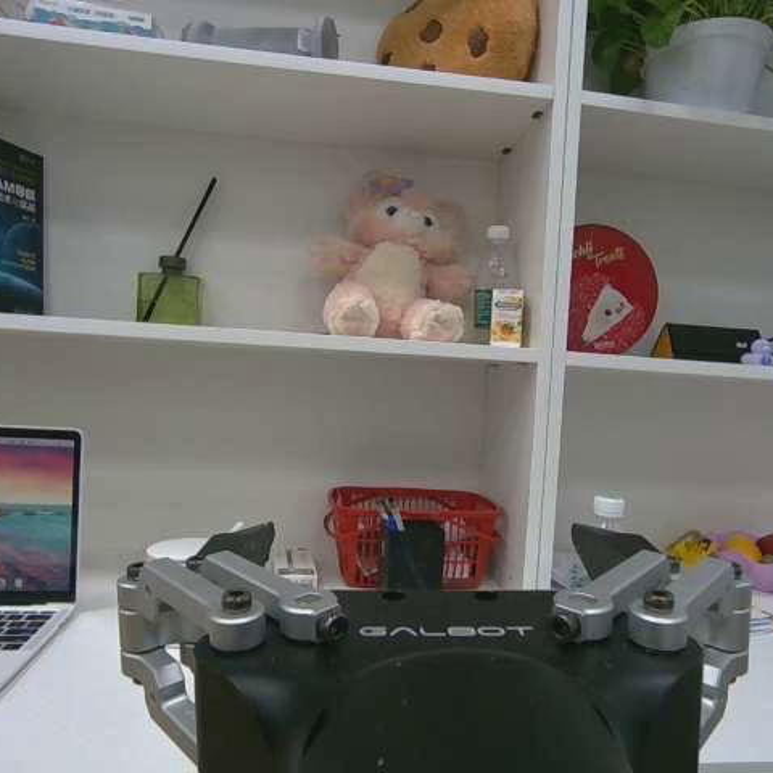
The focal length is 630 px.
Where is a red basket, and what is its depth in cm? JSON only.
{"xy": [467, 516], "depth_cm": 87.1}
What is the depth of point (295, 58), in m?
0.769
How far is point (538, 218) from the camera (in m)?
0.852
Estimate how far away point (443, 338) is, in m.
0.842
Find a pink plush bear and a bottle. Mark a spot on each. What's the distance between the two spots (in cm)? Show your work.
Pink plush bear: at (403, 282), depth ≈ 90.6 cm
Bottle: at (495, 274), depth ≈ 89.6 cm
Gap across the image ≈ 13.1 cm
Depth gap = 90.6 − 89.6 = 1.0 cm
Distance = √(gap across the image² + depth gap²) = √(13.1² + 1.0²) = 13.1 cm
